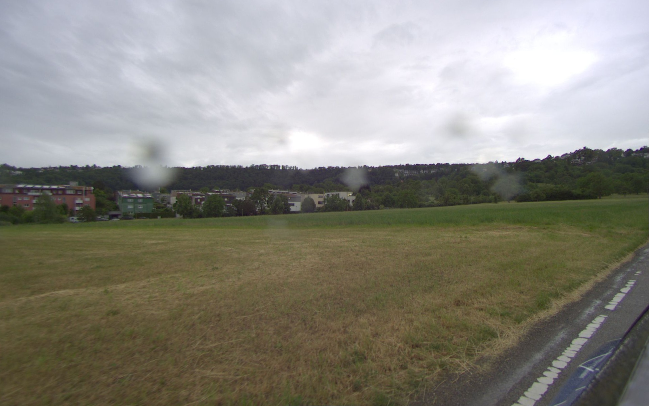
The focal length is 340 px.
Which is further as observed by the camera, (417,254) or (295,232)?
(295,232)

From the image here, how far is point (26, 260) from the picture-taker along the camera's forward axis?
9942 millimetres

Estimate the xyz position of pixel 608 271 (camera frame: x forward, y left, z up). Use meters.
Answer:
(7.41, -6.38, -1.53)

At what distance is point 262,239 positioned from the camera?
14450mm

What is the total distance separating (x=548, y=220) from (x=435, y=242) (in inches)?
403

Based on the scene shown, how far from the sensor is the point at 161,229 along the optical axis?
23.2 metres

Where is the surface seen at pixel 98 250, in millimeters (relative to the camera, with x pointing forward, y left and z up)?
(11882, 7837, -1761)

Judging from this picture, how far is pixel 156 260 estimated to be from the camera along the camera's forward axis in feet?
29.8

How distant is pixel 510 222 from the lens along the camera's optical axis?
59.2 ft

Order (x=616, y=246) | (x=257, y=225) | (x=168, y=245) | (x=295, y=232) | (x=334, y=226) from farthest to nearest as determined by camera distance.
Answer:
(x=257, y=225) > (x=334, y=226) > (x=295, y=232) > (x=168, y=245) > (x=616, y=246)

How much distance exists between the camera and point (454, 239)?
12125 millimetres

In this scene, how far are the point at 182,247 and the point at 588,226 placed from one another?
58.2 ft

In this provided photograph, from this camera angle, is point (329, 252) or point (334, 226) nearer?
point (329, 252)

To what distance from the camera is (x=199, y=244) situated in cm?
1296

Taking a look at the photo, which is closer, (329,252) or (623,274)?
(623,274)

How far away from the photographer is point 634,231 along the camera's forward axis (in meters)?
14.3

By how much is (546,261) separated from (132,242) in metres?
15.2

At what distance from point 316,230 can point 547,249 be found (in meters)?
11.5

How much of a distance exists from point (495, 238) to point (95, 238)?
744 inches

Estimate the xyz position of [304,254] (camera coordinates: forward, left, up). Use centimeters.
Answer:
(926, 45, -147)

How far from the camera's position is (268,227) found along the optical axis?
22951mm

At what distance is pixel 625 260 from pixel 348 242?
771 cm

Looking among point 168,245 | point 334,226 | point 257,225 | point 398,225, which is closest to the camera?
point 168,245
